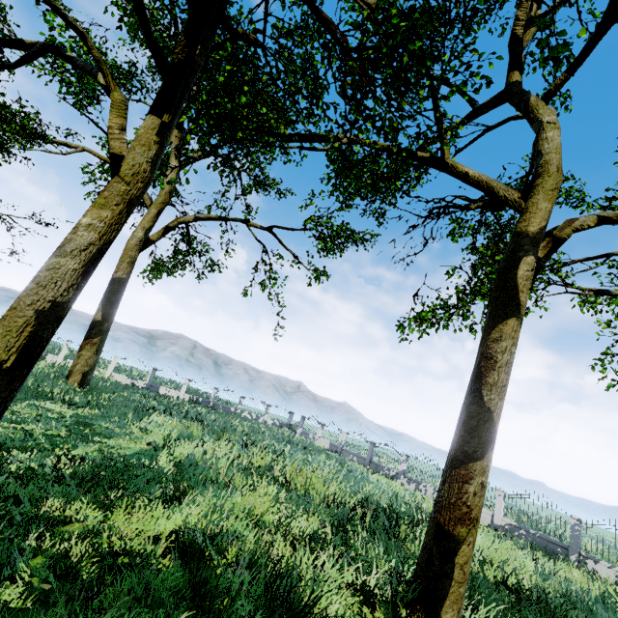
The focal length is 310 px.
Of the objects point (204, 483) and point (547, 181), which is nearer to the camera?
point (547, 181)

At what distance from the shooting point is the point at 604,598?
9.98m

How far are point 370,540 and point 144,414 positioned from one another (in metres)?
12.9

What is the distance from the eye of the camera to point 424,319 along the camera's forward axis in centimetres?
1355

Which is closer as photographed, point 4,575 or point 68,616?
point 68,616

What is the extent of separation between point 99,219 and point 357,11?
14599 mm

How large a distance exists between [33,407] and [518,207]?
16921 millimetres

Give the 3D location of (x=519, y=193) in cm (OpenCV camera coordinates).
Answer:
(570, -312, 834)

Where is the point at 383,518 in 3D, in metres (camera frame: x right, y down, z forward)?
(2.49, 6.96, 10.29)

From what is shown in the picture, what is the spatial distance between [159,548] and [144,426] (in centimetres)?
1024

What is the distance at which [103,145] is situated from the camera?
99.2 ft

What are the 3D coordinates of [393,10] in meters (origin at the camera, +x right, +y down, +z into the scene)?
(2.30, -8.12, 8.40)

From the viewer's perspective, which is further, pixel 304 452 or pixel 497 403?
pixel 304 452

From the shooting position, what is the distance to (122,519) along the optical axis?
558 centimetres

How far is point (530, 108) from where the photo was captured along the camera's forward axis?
30.9 ft

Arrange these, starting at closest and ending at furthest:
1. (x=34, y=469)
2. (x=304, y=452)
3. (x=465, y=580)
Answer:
(x=465, y=580) → (x=34, y=469) → (x=304, y=452)

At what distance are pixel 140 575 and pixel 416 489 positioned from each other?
68.2 feet

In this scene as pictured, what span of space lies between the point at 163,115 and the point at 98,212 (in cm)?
274

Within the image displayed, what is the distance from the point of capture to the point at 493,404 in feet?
21.1

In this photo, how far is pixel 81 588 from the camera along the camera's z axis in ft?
12.8

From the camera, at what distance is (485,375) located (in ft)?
21.9

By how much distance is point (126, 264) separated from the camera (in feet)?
61.2

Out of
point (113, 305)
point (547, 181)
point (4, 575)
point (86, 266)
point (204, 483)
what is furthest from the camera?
point (113, 305)
